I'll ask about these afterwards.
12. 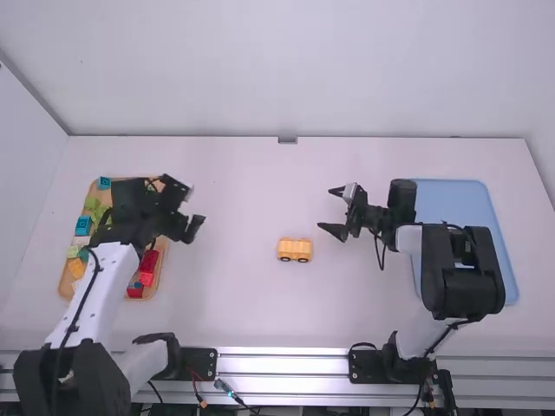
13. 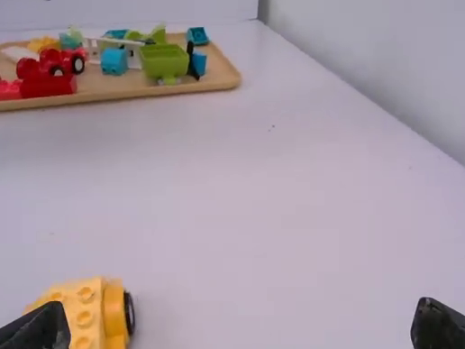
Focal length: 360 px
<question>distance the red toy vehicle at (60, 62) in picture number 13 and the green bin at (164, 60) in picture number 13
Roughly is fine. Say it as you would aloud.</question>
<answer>six inches</answer>
